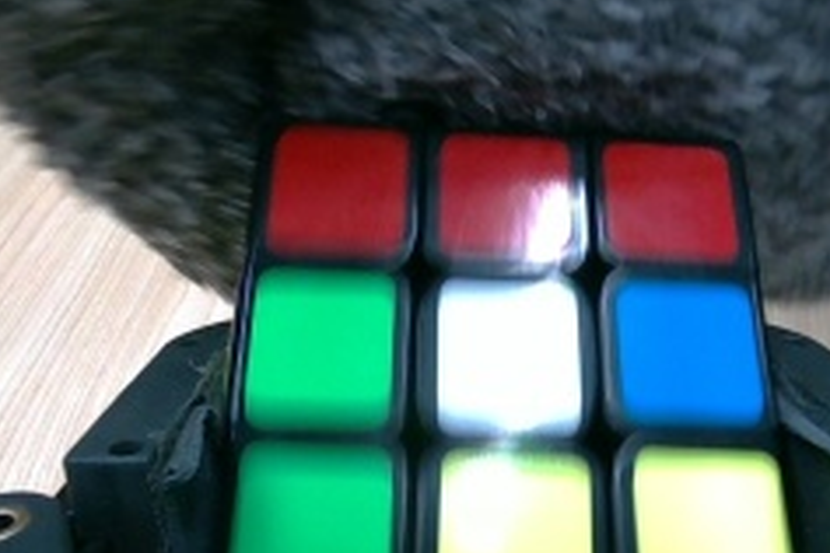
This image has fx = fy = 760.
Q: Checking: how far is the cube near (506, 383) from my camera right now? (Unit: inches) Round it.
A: 3 inches
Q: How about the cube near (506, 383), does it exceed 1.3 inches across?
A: No
